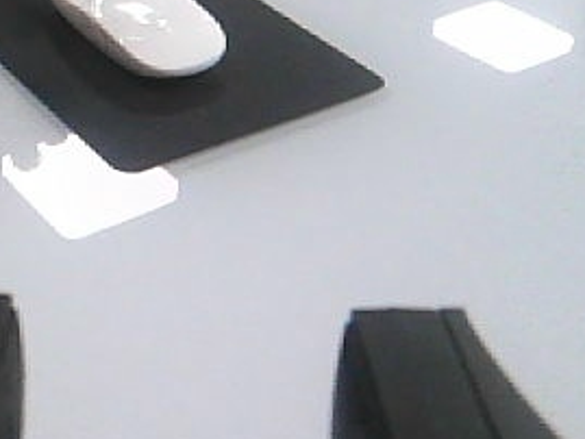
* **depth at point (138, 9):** 52.6 centimeters
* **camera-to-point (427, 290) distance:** 42.7 centimeters
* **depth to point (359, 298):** 41.7 centimeters
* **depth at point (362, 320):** 11.2 centimeters
